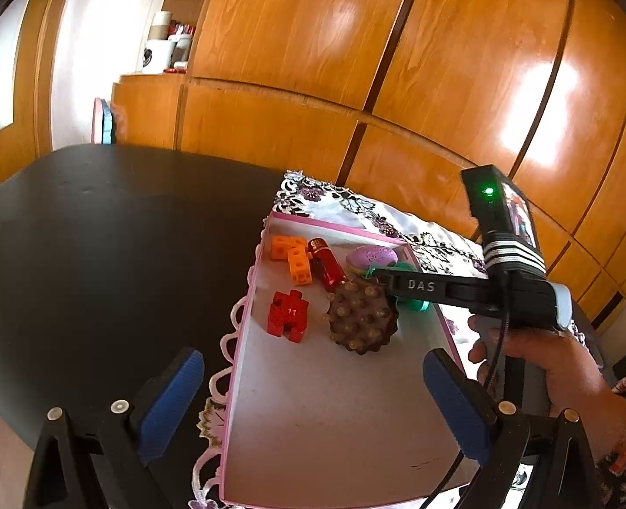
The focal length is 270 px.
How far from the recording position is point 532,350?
0.11m

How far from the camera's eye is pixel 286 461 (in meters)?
0.13

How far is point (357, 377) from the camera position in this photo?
19.9 centimetres

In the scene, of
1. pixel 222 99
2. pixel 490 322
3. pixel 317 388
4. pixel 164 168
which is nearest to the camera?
pixel 490 322

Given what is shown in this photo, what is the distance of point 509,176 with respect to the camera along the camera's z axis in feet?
1.65

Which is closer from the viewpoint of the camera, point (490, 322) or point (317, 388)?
point (490, 322)

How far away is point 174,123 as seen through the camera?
1.609 feet

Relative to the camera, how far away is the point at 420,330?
0.26 metres

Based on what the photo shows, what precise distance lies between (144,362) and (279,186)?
0.36 metres

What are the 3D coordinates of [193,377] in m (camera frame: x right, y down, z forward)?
(-0.048, 0.049, 0.091)

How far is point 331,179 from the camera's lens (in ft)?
1.85

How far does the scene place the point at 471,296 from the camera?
0.453ft

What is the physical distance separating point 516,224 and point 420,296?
0.08 meters

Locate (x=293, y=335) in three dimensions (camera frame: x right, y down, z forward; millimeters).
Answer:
(-16, 65, 207)

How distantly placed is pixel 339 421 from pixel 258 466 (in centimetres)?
6.8

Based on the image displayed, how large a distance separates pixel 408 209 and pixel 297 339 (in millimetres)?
478

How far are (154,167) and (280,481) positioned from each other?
20.11 inches

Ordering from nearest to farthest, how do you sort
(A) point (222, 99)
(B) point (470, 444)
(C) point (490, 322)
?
(B) point (470, 444)
(C) point (490, 322)
(A) point (222, 99)

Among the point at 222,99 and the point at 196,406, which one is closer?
the point at 196,406

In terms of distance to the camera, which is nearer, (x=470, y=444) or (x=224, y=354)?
(x=470, y=444)

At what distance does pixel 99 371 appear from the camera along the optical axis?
5.48 inches

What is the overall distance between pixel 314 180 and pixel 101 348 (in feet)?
1.50

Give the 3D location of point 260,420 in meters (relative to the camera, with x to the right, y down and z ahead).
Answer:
(-0.036, 0.110, 0.151)
